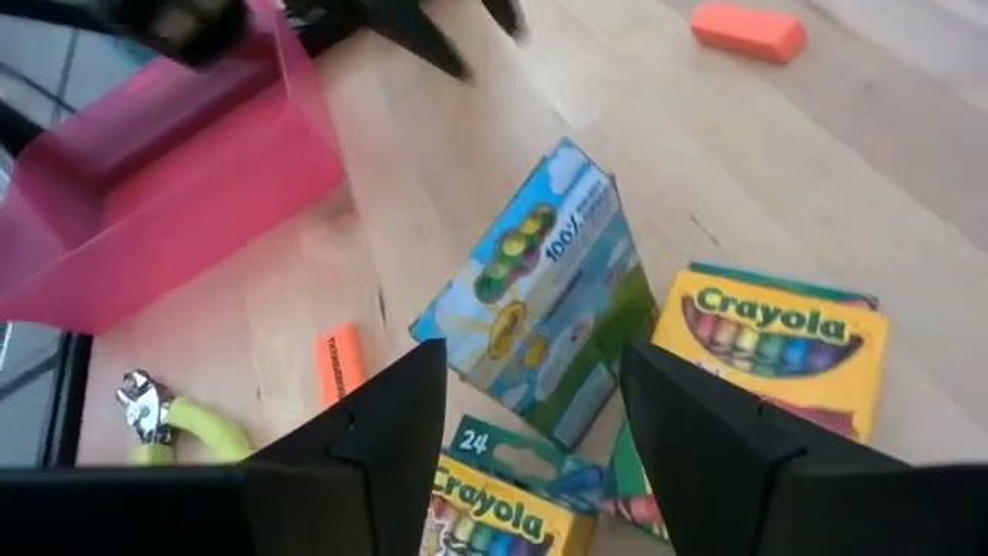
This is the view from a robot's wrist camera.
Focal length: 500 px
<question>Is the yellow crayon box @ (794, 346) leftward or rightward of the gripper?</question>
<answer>right</answer>
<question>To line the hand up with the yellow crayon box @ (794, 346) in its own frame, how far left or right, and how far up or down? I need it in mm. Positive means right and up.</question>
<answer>[94, -28]</answer>
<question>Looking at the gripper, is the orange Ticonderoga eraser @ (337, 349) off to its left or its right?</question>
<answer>left</answer>
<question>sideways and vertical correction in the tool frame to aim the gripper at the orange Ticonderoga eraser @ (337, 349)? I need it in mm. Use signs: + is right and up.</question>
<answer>[-94, -76]</answer>
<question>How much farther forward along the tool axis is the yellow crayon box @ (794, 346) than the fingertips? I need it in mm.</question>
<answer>58</answer>
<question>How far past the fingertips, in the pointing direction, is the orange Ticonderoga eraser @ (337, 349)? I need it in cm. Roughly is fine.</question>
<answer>14</answer>
